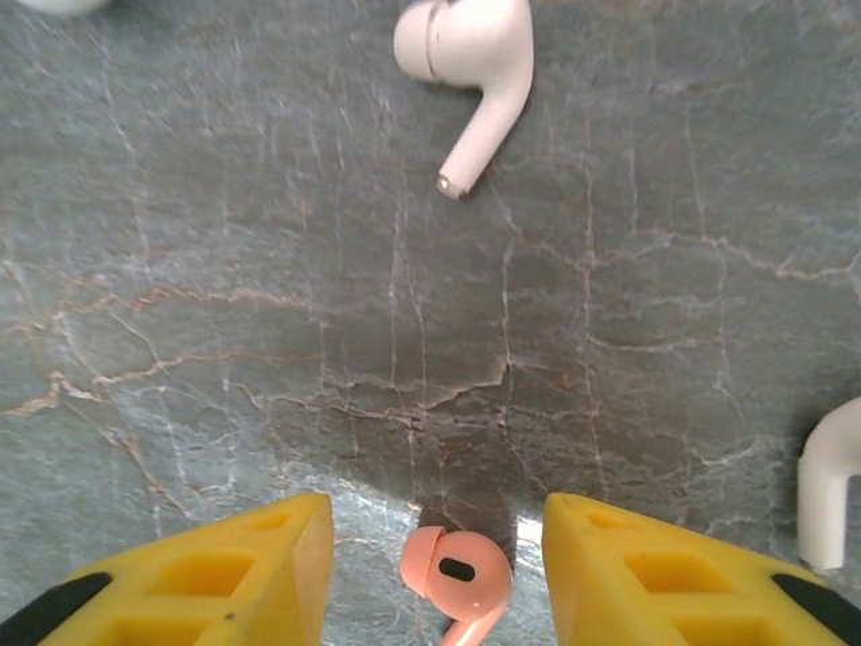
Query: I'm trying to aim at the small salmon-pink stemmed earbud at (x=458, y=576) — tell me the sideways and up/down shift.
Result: 0.4 cm to the right and 1.0 cm down
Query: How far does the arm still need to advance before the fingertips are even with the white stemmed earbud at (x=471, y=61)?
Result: 2.3 cm
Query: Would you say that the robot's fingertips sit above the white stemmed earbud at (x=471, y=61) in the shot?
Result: no
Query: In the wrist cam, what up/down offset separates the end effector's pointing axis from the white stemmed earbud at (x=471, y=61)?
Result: 7.3 cm up
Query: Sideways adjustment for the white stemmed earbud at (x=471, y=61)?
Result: 0.5 cm to the right
